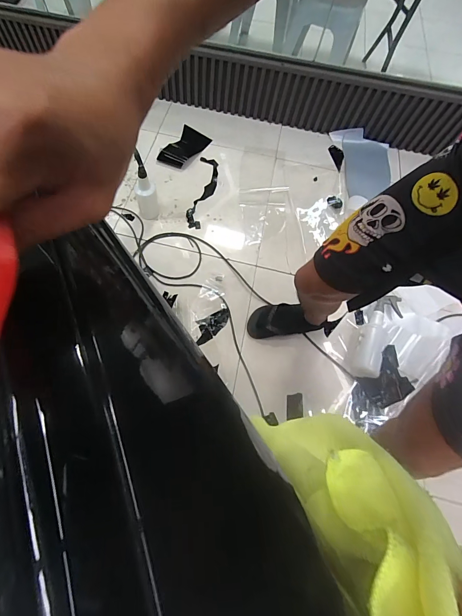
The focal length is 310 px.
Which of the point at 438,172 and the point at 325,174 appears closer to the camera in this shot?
the point at 438,172

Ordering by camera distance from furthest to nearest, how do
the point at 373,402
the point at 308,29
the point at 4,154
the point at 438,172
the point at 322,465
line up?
the point at 308,29 → the point at 373,402 → the point at 438,172 → the point at 322,465 → the point at 4,154

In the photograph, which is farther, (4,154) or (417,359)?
(417,359)

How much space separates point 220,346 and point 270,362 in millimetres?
178

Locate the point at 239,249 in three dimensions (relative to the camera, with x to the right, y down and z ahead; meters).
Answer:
(0.035, -0.251, 1.261)

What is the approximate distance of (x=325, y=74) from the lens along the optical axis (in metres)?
1.22

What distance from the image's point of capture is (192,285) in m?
1.19

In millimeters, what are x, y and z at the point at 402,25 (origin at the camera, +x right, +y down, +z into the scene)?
(782, -1283, 1242)

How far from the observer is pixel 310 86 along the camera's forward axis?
1269 millimetres

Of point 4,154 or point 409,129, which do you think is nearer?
point 4,154

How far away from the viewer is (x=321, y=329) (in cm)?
117.2

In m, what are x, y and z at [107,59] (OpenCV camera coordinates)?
(-0.064, -0.128, 0.135)

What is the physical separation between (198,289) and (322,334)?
0.47m

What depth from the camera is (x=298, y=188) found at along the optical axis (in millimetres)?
1357

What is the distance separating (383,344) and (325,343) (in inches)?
7.65

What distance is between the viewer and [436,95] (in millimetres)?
1216

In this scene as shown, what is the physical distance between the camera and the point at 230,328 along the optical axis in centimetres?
115.3

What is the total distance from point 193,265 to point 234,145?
687 millimetres

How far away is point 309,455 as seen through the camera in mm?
379

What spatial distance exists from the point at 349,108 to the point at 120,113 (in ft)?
5.27

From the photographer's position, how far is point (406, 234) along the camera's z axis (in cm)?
49.2

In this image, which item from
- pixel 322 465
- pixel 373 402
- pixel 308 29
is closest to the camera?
pixel 322 465

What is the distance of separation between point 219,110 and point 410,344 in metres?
1.36
